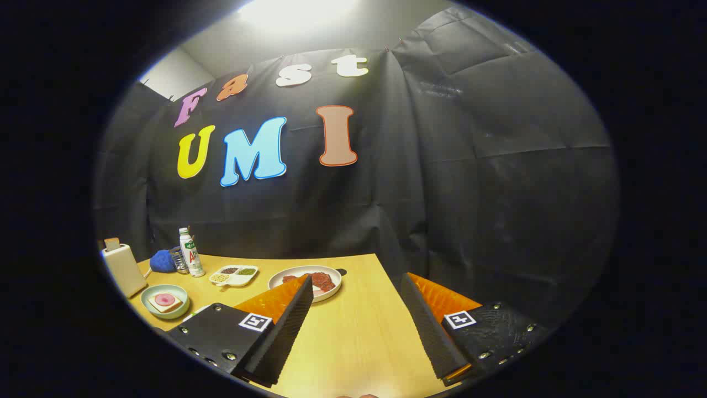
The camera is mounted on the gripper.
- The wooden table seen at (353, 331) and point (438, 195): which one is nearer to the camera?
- The wooden table seen at (353, 331).
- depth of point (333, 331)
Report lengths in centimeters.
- 26 centimeters.
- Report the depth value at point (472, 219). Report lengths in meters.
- 0.58 meters.
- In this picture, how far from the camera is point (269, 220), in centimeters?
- 68 centimeters.
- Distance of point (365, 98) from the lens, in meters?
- 0.69 meters.
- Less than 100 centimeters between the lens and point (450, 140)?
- Yes.
